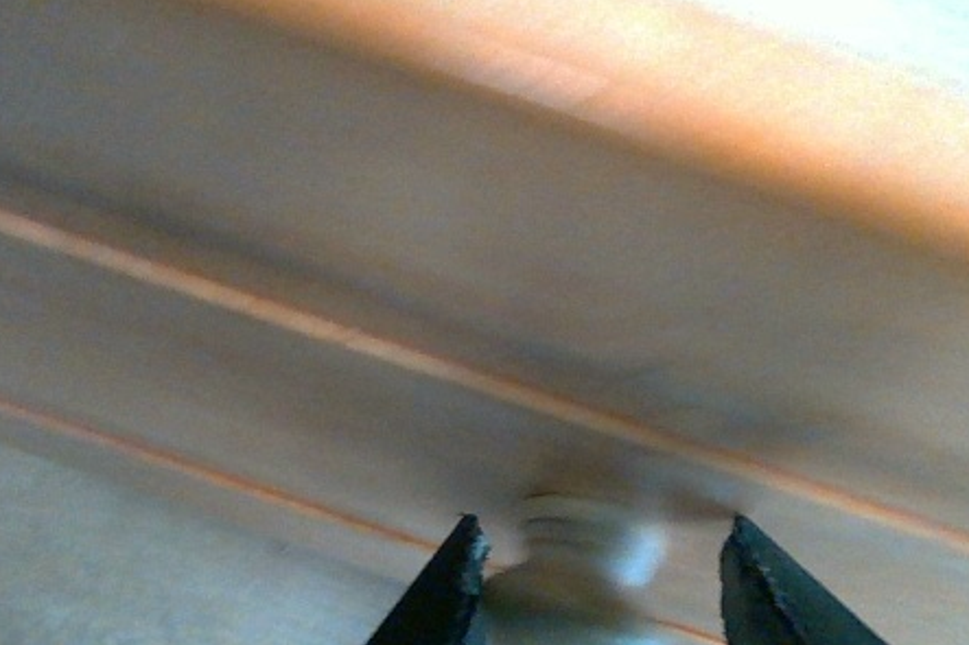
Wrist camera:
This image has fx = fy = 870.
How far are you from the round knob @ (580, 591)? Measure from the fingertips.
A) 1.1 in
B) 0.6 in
B)
